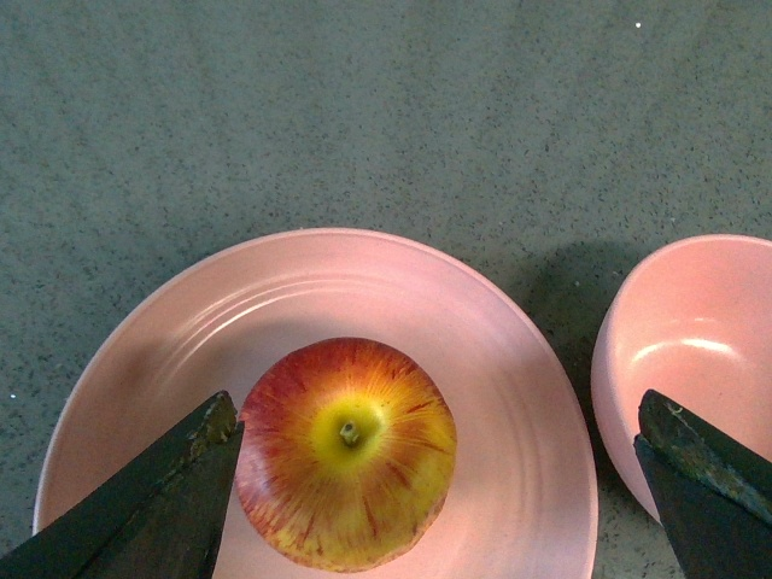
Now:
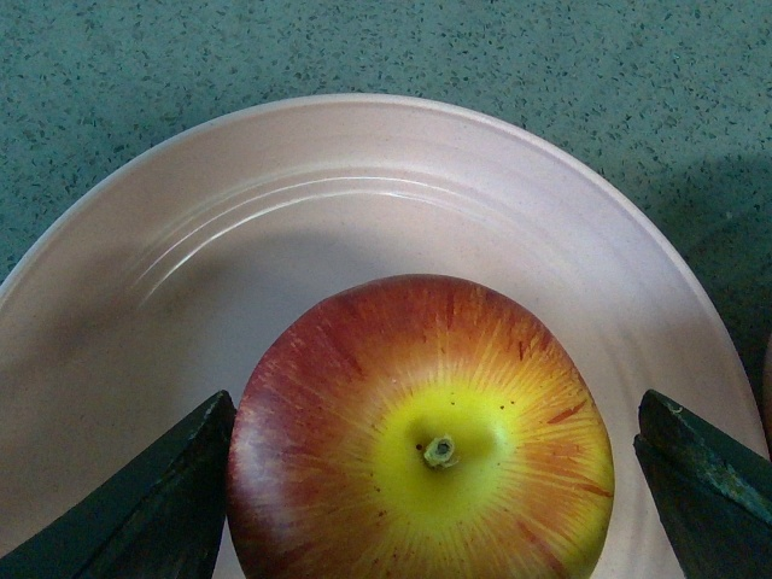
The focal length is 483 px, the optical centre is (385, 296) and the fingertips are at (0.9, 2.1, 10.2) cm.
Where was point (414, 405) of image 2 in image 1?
[334, 405]
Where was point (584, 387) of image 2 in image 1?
[436, 394]
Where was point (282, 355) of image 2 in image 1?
[263, 383]
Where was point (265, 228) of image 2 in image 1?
[254, 320]
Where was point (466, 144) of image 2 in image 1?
[384, 254]
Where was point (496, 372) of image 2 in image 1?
[379, 386]
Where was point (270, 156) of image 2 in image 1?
[254, 273]
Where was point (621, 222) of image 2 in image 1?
[489, 297]
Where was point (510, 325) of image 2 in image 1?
[388, 361]
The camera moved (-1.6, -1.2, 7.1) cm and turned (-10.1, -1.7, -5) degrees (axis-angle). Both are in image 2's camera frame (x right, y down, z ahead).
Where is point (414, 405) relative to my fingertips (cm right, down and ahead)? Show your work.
In image 1: (334, 405)
Lens distortion: small
Corrected for the turn = (334, 405) rotated by (10.1, 1.7, 5) degrees = (344, 314)
Disparity in y = 314 − 405 = -91 px
Pixels from centre = 314 − 296 = 18 px
Depth = (focal length × move down − pixels from centre × move ahead) ÷ disparity = (483 × (-1.2) − 18 × 7.1) ÷ (-91) = (-579.6 − 127.8) ÷ (-91) = -707.4 ÷ (-91) = 7.8 cm
Right of the camera = (x − centre x) × depth ÷ focal length = (414 − 385) × 7.8 ÷ 483 = 0.5 cm
Down from the camera = (y − centre y) × depth ÷ focal length = (405 − 296) × 7.8 ÷ 483 = 1.8 cm
Offset = (right, down, depth) − fingertips = (0.5, 1.8, 7.8) − (0.9, 2.1, 10.2) = (-0.4, -0.3, -2.4) cm
Is that point where the fingertips would close? maybe
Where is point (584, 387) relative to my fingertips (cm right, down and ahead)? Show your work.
In image 1: (436, 394)
Lens distortion: small
Corrected for the turn = (436, 394) rotated by (10.1, 1.7, 5) degrees = (444, 312)
Disparity in x = 444 − 584 = -140 px
Pixels from centre = 444 − 385 = 59 px
Depth = (focal length × move right − pixels from centre × move ahead) ÷ disparity = (483 × (-1.6) − 59 × 7.1) ÷ (-140) = (-772.8 − 418.9) ÷ (-140) = -1191.7 ÷ (-140) = 8.5 cm
Right of the camera = (x − centre x) × depth ÷ focal length = (584 − 385) × 8.5 ÷ 483 = 3.5 cm
Down from the camera = (y − centre y) × depth ÷ focal length = (387 − 296) × 8.5 ÷ 483 = 1.6 cm
Offset = (right, down, depth) − fingertips = (3.5, 1.6, 8.5) − (0.9, 2.1, 10.2) = (2.6, -0.5, -1.7) cm
Is that point where the fingertips would close? maybe
